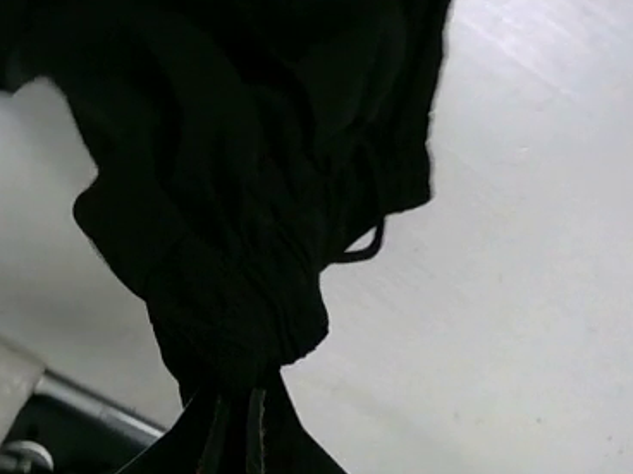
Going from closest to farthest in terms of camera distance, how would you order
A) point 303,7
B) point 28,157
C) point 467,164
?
1. point 303,7
2. point 28,157
3. point 467,164

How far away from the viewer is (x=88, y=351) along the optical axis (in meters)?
0.320

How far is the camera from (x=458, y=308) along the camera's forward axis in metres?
0.347

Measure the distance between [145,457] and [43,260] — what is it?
0.785ft

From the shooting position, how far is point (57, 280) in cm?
31.0

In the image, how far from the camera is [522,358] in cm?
36.1

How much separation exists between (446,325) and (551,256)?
0.204 ft

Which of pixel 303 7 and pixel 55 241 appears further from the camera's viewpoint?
pixel 55 241

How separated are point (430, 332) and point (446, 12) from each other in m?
0.151

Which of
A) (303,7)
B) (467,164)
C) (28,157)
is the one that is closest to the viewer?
(303,7)

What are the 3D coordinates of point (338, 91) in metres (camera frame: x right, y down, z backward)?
(0.007, -0.053, -0.256)

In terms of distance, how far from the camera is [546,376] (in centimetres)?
36.6

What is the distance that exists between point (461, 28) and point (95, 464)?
27.5 centimetres

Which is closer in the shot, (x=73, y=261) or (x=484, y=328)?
(x=73, y=261)

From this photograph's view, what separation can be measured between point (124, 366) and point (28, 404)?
5.2 centimetres

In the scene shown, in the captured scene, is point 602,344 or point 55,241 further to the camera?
point 602,344

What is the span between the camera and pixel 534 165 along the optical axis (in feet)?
1.101

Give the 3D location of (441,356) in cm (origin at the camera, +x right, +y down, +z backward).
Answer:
(6.4, 6.2, -35.2)

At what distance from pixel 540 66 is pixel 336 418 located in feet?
0.647

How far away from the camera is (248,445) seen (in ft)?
0.313

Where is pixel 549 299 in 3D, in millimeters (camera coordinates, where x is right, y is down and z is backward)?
(119, 33, -355)

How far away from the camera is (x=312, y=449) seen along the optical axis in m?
0.095

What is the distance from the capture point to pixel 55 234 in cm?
30.5
